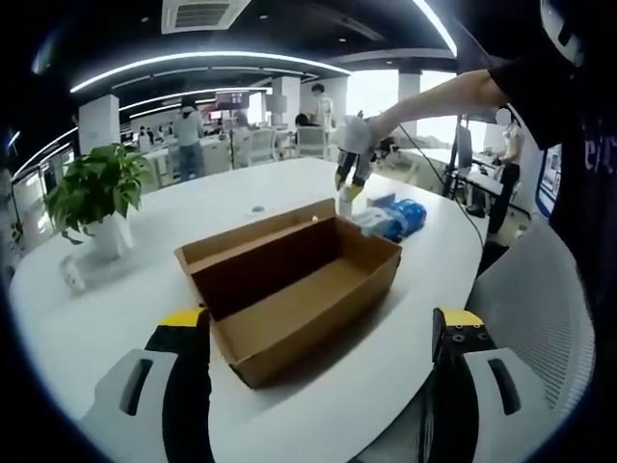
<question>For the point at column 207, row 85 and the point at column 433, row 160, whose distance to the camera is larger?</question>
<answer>The point at column 207, row 85.</answer>
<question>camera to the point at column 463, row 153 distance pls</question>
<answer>0.83 m.</answer>
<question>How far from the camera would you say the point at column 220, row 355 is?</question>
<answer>0.22 m.</answer>
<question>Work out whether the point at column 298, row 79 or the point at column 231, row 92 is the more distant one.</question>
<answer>The point at column 298, row 79.</answer>
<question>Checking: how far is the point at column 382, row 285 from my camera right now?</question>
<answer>0.30 m.</answer>
